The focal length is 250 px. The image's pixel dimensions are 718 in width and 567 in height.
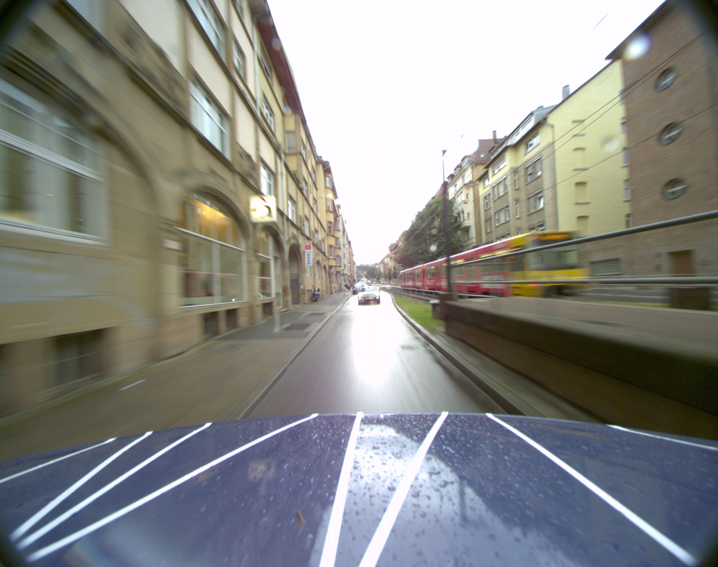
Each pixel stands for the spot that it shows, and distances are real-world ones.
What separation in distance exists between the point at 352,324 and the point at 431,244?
117 feet

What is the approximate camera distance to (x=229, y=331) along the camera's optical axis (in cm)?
824

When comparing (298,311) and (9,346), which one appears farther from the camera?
(298,311)

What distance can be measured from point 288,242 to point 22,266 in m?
11.8

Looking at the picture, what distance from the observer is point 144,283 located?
4.97 m

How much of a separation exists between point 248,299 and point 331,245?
2552cm

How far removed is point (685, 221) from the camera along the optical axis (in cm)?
1446

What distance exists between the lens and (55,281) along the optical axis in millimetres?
3521

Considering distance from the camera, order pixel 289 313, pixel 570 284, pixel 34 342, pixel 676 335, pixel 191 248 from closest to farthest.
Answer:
pixel 676 335 → pixel 34 342 → pixel 191 248 → pixel 570 284 → pixel 289 313

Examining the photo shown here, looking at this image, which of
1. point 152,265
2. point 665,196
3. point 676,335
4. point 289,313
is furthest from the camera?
point 665,196

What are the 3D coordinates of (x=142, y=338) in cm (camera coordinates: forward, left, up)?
(490, 423, -101)

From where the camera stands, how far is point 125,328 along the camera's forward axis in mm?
4556

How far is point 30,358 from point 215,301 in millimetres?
5835

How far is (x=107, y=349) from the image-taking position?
13.8ft

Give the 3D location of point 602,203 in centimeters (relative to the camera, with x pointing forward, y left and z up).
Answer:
(2415, -2315, 793)

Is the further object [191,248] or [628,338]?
[191,248]

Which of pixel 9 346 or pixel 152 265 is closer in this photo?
pixel 9 346

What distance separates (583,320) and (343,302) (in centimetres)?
1877

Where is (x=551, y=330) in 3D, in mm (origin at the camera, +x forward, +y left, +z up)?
(3466, -2629, -601)

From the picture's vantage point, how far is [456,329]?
5771 millimetres

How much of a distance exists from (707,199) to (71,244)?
25.2m

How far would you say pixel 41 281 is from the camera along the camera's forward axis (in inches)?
133

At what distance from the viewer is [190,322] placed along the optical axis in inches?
247
